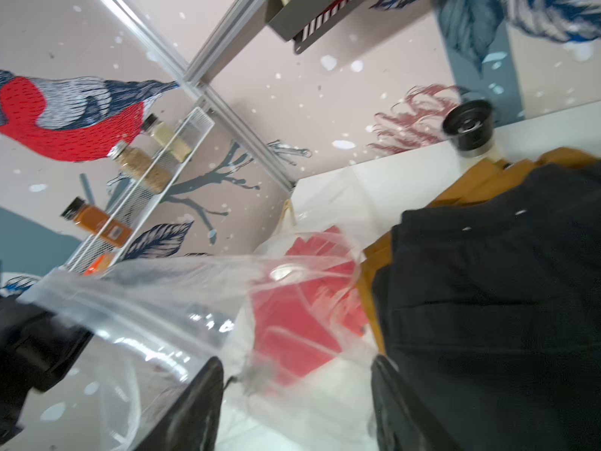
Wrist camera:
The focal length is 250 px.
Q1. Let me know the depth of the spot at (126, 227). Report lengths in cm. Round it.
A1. 49

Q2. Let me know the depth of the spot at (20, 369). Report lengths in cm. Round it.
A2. 18

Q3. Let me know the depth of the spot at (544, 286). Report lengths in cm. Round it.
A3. 20

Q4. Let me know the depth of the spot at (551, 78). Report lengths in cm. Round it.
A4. 42

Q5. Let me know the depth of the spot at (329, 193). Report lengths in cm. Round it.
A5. 70

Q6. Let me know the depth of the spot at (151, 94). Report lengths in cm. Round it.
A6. 63

